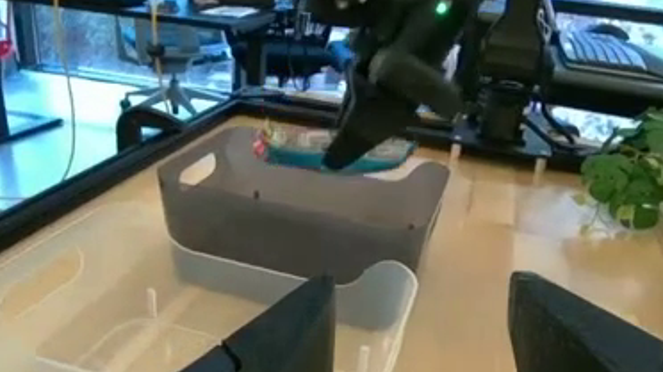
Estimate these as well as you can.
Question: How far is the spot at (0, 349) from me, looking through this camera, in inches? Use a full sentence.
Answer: Looking through the camera, the spot at (0, 349) is about 13.3 inches away.

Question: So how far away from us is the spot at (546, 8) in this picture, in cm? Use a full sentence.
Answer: From where the picture was taken, the spot at (546, 8) is about 68.0 centimeters away.

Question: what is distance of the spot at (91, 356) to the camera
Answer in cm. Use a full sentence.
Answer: The spot at (91, 356) is at a depth of 34.6 centimeters.

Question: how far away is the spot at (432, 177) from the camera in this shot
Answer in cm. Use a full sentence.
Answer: The z-distance from the camera to the spot at (432, 177) is 46.4 centimeters.

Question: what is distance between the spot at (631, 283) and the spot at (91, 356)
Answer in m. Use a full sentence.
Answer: The estimated distance from the spot at (91, 356) to the spot at (631, 283) is 0.420 meters.

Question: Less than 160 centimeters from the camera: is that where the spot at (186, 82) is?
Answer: Nope

